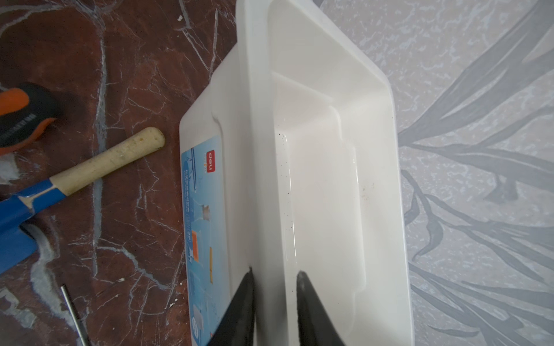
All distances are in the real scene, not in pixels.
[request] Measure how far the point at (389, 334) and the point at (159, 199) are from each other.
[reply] The distance separating the point at (389, 334) and the point at (159, 199) is roughly 31.5 cm.
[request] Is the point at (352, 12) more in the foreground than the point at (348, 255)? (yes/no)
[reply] no
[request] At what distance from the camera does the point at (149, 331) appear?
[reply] The scene depth at the point at (149, 331) is 20.2 cm.
